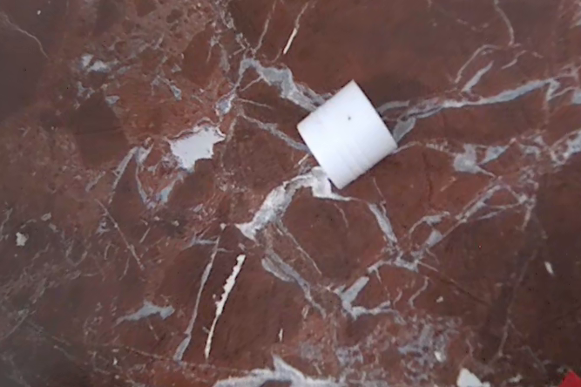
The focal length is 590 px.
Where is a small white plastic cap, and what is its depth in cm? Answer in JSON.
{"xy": [344, 131], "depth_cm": 17.3}
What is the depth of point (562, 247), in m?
0.17
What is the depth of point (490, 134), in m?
0.18
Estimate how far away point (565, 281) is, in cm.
16.2
